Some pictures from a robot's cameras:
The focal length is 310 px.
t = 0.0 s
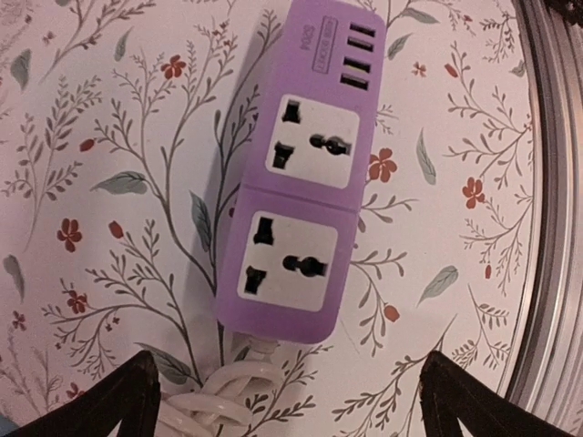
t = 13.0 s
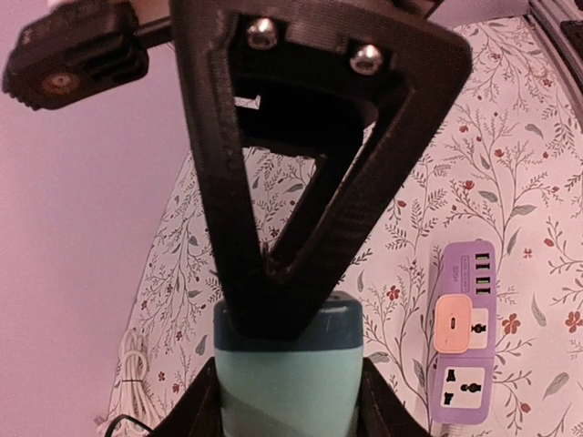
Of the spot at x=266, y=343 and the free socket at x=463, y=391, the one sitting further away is the free socket at x=463, y=391.
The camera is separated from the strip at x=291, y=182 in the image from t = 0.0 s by 119mm.
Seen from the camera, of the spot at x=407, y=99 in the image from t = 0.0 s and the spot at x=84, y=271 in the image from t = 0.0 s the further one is the spot at x=407, y=99 in the image from t = 0.0 s.
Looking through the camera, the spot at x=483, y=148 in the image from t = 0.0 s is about 165mm away.
